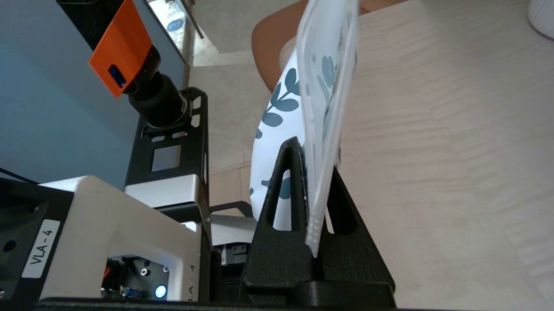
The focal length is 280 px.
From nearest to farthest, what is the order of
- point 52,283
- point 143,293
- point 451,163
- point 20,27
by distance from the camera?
point 52,283, point 451,163, point 143,293, point 20,27

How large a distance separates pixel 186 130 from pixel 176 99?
6.2cm

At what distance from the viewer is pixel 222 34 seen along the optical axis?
189.5 cm

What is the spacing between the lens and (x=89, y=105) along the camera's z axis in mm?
861

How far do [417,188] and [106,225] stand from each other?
0.913 feet

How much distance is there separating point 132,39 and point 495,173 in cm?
47.5

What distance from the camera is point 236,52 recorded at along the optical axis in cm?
173.6

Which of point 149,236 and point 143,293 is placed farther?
point 143,293

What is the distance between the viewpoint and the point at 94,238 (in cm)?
24.0

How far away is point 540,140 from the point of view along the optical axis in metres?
0.227

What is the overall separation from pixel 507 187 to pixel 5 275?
36.3 centimetres

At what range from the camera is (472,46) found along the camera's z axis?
0.974 feet

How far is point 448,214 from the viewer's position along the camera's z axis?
8.36 inches

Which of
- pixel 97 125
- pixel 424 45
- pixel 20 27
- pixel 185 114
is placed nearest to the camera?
pixel 424 45

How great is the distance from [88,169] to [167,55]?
2.589ft

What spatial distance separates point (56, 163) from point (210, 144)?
62.1 cm

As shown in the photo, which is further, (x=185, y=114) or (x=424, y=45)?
(x=185, y=114)

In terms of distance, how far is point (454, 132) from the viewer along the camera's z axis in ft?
0.819

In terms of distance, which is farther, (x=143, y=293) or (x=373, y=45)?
(x=143, y=293)

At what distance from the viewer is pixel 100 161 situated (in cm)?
103.6

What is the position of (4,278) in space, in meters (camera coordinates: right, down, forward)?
(-0.181, 0.081, 0.181)

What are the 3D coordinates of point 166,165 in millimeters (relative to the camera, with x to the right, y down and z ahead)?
(-219, 17, 534)

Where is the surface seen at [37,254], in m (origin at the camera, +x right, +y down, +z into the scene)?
(-0.172, 0.070, 0.194)
